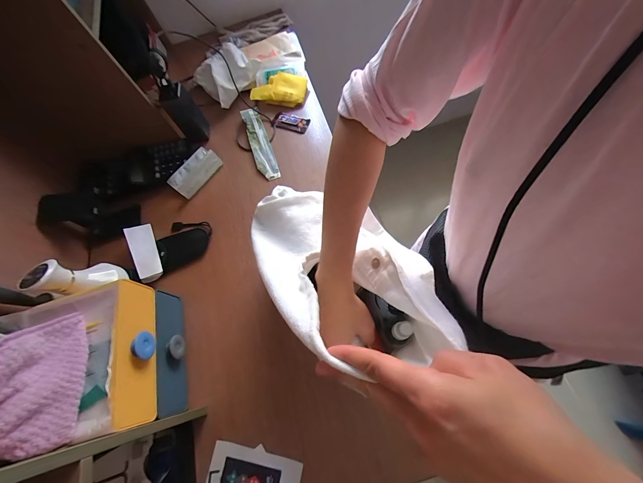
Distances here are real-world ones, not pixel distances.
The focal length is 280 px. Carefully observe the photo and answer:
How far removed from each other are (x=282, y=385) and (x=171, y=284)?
0.29 metres

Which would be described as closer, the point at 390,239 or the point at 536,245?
the point at 536,245

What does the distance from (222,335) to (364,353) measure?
39.2 centimetres

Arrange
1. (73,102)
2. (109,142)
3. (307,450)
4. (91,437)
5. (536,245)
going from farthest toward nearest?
(109,142) > (73,102) > (307,450) > (91,437) > (536,245)

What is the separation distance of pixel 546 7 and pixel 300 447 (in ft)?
1.79

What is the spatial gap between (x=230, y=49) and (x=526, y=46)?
732mm

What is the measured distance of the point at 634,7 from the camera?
129 millimetres

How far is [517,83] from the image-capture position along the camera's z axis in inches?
7.35

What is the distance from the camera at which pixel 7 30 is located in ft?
1.50

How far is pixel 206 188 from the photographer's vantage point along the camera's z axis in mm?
626

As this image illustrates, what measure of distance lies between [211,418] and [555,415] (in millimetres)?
477

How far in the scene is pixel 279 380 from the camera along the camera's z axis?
478mm

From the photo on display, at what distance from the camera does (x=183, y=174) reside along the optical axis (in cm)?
63.3

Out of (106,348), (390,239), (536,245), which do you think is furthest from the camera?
(390,239)

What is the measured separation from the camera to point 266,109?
68.7cm

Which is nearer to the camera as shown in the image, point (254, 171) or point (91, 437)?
point (91, 437)

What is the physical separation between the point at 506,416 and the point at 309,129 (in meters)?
0.64

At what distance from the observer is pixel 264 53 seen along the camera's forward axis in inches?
28.83

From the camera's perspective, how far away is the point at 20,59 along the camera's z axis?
0.51 meters

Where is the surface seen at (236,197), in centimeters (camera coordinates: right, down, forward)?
(-18.8, -9.8, 62.1)

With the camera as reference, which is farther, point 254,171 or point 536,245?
point 254,171

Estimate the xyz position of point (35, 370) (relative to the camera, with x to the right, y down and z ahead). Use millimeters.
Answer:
(-338, 153, 331)

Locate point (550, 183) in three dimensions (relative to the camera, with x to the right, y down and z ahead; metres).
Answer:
(0.157, -0.040, 0.191)
